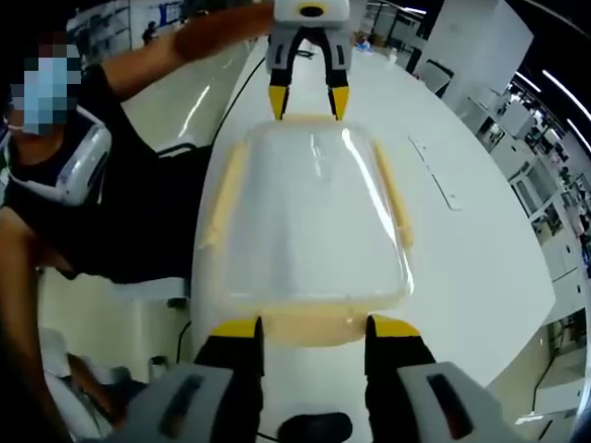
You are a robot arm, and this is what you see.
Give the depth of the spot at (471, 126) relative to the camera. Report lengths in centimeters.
Roughly 206.1 cm from the viewpoint.

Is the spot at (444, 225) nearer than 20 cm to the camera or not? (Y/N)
N

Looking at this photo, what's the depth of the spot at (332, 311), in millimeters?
That's 118 mm.

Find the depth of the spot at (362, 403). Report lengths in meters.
The depth is 0.214 m.

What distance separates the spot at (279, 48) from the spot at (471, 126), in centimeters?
Approximately 335.0 cm.

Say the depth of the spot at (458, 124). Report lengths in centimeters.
Estimated at 79.1 cm.

